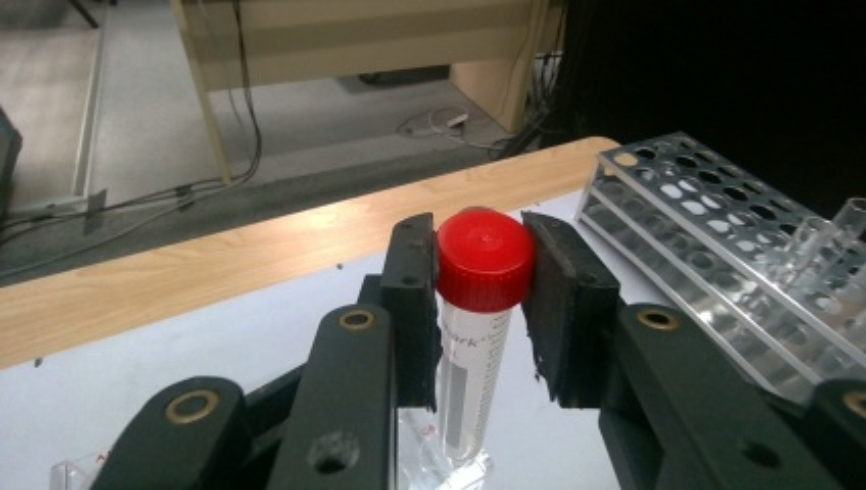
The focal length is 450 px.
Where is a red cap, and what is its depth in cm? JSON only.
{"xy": [485, 241], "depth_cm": 9.4}
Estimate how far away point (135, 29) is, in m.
2.564
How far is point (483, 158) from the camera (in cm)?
177.4
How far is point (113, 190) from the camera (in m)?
1.477
